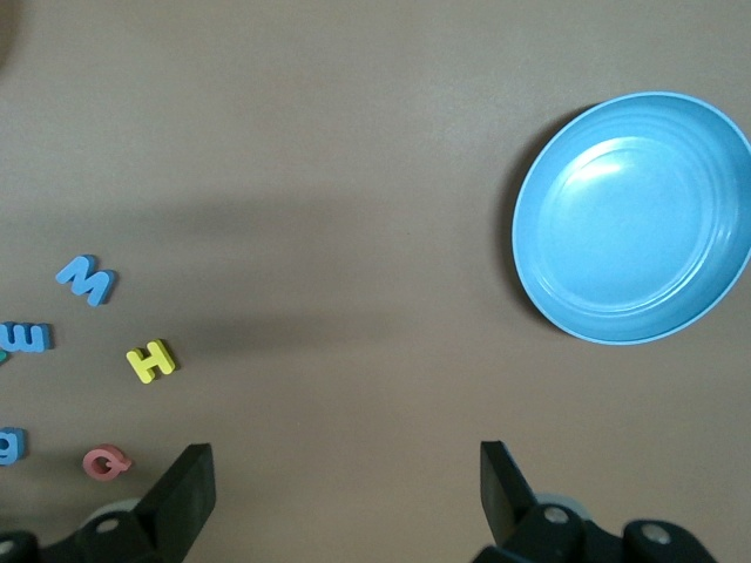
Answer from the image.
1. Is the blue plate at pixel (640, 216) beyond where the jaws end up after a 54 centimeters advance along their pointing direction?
nope
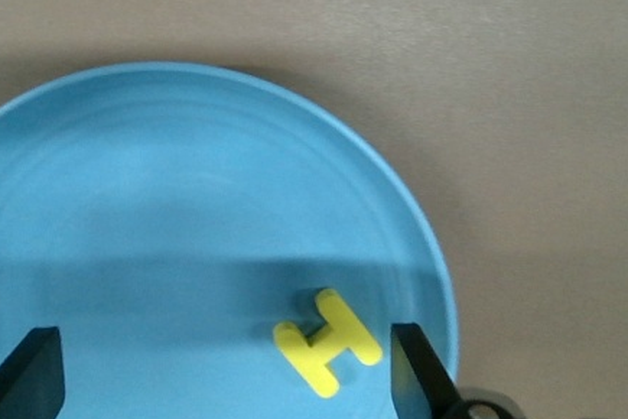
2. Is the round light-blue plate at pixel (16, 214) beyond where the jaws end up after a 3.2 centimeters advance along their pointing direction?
yep
